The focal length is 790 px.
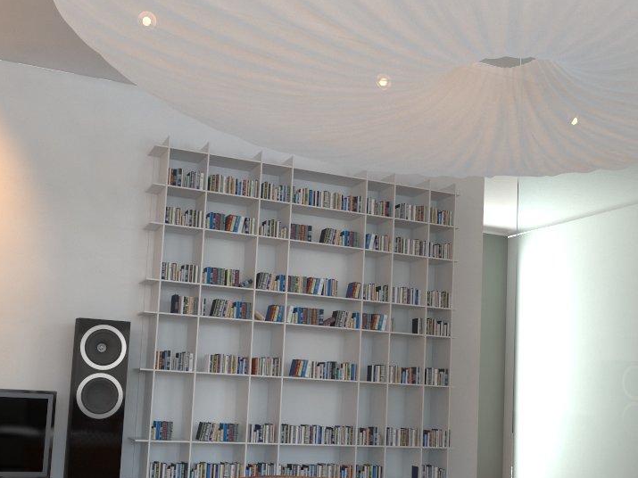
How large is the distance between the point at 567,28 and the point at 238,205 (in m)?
4.08

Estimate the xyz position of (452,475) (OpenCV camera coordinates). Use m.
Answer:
(0.92, 1.62, 5.32)

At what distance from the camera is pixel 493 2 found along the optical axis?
37.2 inches

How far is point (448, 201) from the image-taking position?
5.47m

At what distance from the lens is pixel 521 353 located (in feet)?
9.67

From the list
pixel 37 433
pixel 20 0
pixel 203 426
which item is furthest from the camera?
pixel 203 426

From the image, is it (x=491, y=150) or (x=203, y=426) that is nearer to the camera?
(x=491, y=150)

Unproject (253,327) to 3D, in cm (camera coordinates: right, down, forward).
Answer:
(-41, 56, 491)

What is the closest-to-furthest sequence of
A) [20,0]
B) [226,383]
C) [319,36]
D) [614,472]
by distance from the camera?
[319,36] → [614,472] → [20,0] → [226,383]

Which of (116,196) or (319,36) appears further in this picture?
(116,196)

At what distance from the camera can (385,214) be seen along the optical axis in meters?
5.19

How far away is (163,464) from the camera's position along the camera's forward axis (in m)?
4.34

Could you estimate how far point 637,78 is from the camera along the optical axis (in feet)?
3.75

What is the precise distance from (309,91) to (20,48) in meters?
3.67

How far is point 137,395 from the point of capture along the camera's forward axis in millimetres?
4549

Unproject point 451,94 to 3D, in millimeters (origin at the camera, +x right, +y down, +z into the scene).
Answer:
(218, -235, 1331)

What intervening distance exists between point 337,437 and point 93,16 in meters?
3.96

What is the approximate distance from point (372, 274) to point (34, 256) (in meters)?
2.16

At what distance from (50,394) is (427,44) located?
3674mm

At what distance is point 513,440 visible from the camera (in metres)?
2.92

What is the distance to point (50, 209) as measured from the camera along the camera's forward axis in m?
4.53

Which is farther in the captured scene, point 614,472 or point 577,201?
point 577,201

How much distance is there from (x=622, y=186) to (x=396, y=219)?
2639 mm
